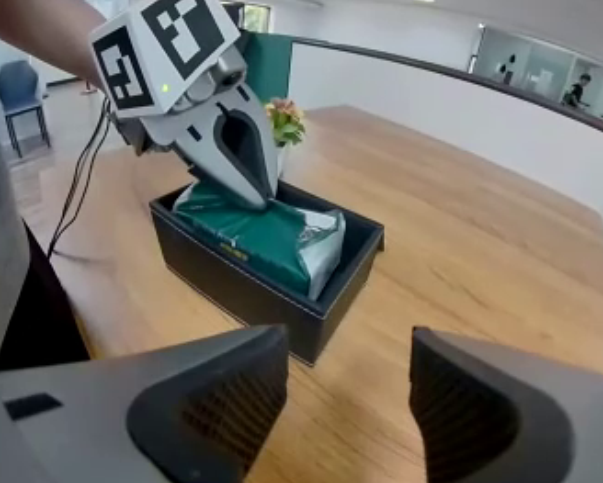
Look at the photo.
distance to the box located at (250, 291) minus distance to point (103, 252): -10 cm
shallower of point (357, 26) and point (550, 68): point (550, 68)
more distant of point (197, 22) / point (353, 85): point (353, 85)
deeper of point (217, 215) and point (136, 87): point (217, 215)
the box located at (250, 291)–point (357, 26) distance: 702 cm
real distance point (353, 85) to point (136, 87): 106 cm
